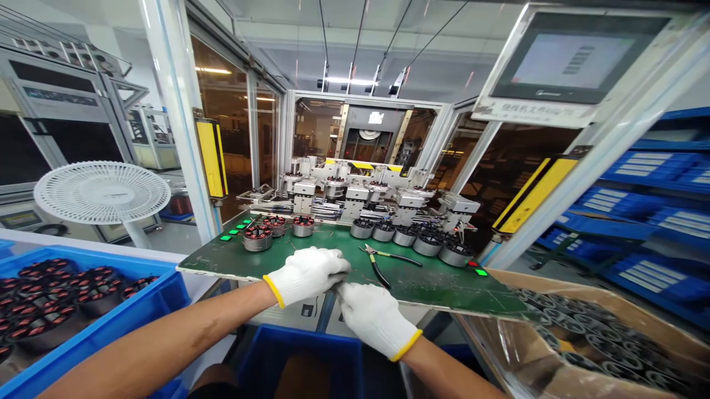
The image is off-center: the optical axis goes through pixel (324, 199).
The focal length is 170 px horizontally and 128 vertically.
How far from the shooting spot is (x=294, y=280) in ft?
0.78

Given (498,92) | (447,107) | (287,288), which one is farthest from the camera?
(447,107)

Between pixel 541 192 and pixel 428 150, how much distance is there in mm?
739

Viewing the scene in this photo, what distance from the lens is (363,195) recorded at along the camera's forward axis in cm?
49.5

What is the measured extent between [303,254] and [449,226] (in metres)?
0.48

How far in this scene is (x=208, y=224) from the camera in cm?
55.9

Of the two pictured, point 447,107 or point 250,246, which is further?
point 447,107

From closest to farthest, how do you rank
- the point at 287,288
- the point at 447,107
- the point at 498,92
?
1. the point at 287,288
2. the point at 498,92
3. the point at 447,107

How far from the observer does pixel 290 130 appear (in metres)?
1.10

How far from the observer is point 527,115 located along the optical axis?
0.35 m

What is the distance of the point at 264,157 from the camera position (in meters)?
3.21

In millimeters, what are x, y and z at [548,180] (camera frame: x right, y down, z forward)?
(507, -57, 394)

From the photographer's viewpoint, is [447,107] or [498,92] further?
[447,107]

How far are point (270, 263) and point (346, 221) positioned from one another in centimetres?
27.3

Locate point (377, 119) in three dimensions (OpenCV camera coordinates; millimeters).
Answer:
(192, -396, 650)

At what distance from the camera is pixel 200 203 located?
51.7cm

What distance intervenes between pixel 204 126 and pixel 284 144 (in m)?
0.78

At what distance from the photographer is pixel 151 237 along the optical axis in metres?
1.87

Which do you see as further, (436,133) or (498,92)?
(436,133)

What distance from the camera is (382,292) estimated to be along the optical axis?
274 millimetres

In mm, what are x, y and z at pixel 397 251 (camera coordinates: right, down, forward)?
(214, 207, 518)

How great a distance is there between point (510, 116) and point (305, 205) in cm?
53.9

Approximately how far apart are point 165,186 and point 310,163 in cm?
56.8
